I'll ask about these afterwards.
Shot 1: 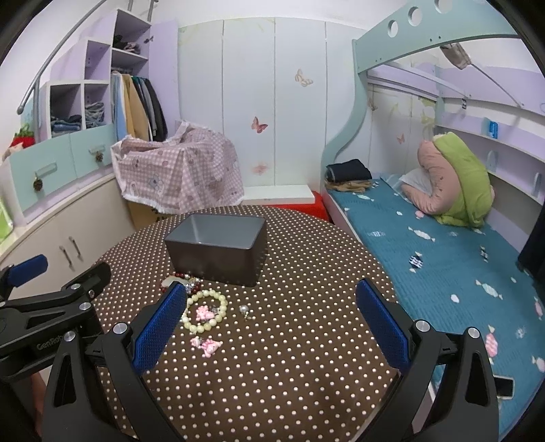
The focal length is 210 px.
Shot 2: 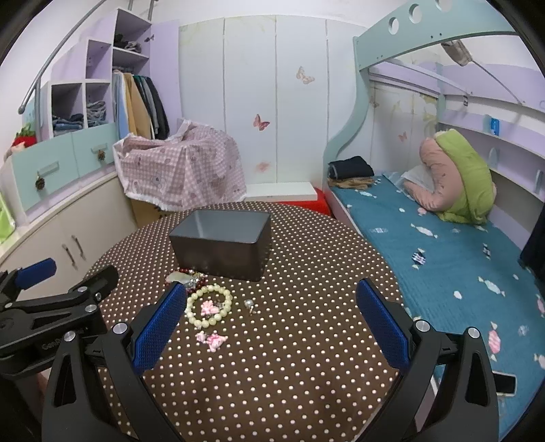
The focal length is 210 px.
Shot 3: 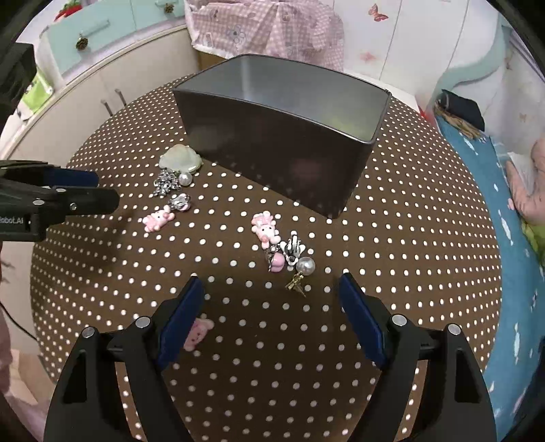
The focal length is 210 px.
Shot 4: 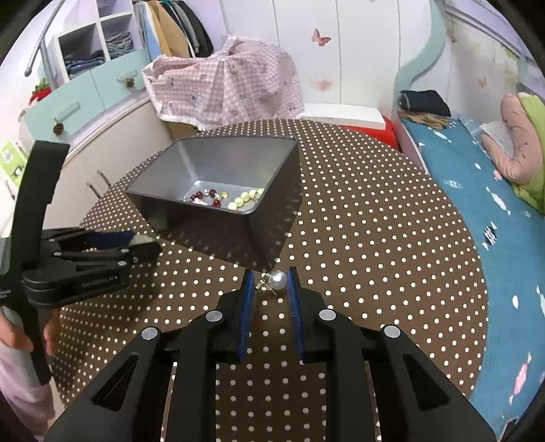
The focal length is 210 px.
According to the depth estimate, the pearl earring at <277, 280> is 12.4 cm from the camera.
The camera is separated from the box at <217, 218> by 12.9 cm.
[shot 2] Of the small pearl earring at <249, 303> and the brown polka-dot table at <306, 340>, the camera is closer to the brown polka-dot table.
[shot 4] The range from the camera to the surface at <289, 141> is 17.1 cm.
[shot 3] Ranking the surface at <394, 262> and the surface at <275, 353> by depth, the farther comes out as the surface at <394, 262>.
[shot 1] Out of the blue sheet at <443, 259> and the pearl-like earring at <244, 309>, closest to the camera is the pearl-like earring.
